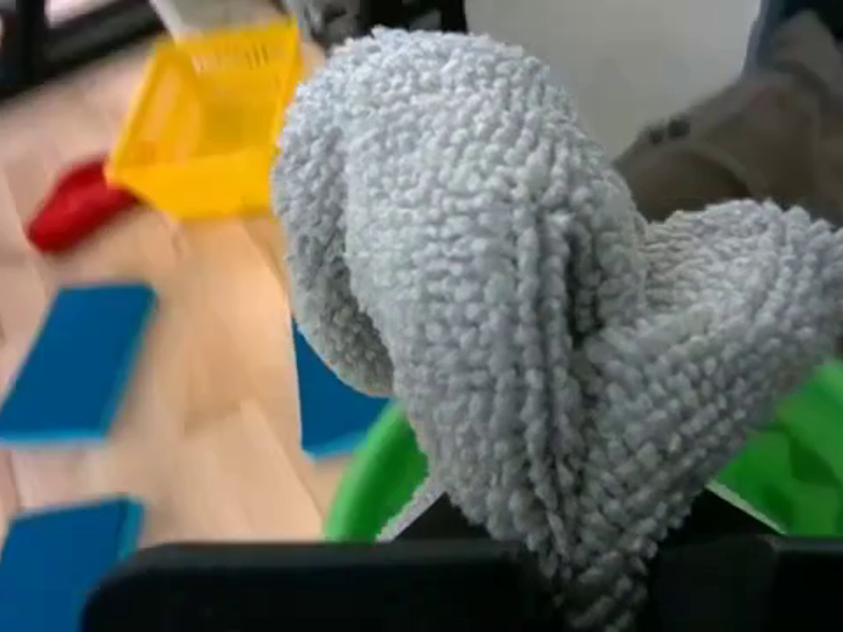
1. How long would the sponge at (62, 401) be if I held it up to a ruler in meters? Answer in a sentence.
Based on the photo, the length of the sponge at (62, 401) is estimated at 0.11 metres.
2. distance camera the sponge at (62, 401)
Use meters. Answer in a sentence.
The sponge at (62, 401) has a depth from the camera of 0.33 metres.
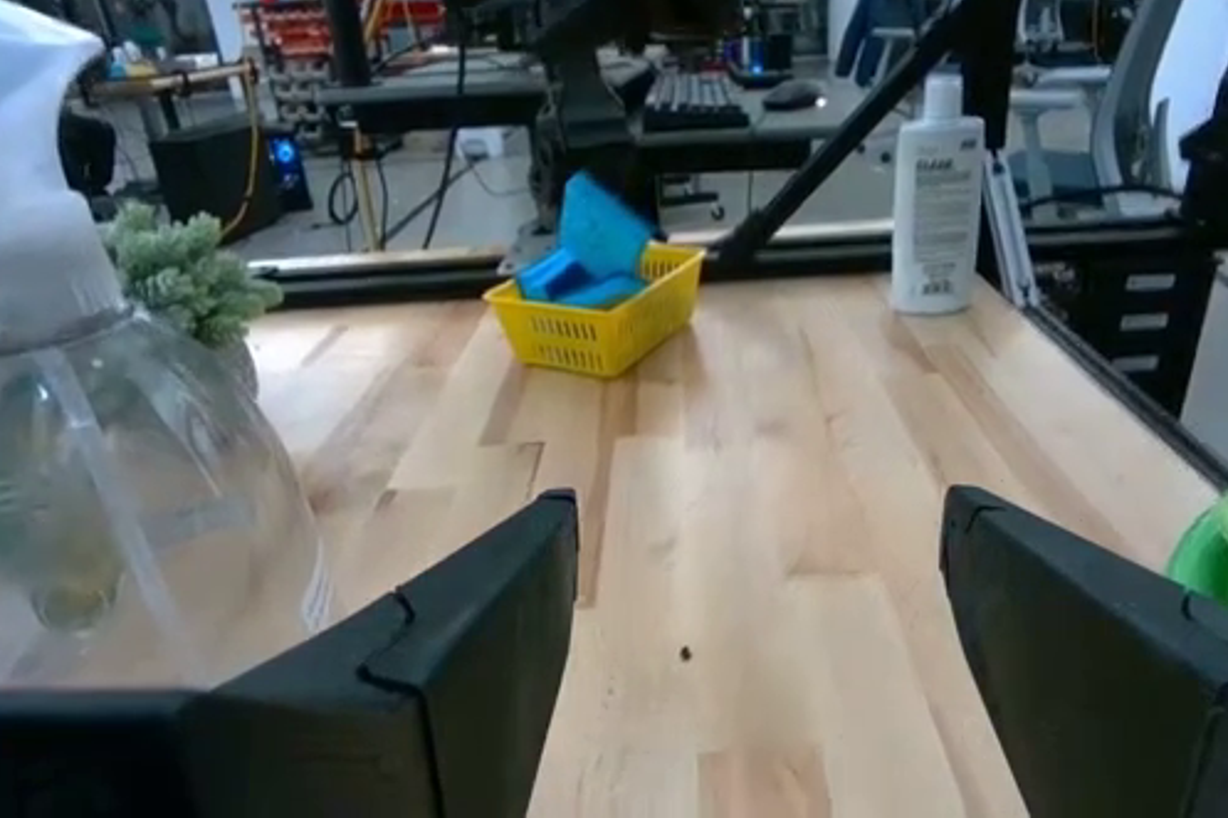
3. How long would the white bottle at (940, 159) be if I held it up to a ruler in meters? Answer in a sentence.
Based on the photo, the length of the white bottle at (940, 159) is estimated at 0.18 metres.
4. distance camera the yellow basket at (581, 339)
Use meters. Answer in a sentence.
The yellow basket at (581, 339) has a depth from the camera of 0.57 metres.
